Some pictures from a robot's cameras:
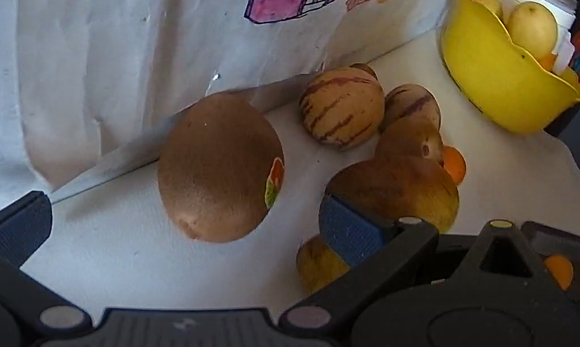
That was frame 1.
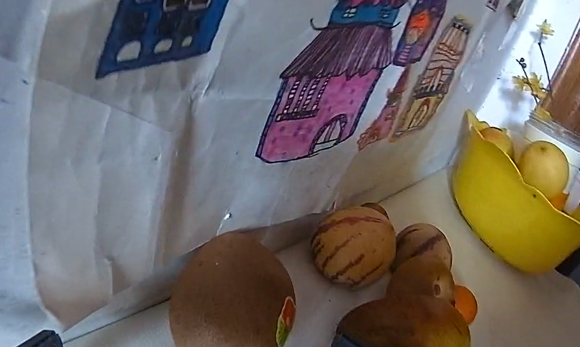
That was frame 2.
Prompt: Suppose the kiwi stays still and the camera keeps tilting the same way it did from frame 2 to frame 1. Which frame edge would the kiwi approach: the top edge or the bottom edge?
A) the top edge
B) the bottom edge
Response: A

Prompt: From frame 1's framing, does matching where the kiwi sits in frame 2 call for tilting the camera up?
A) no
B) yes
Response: B

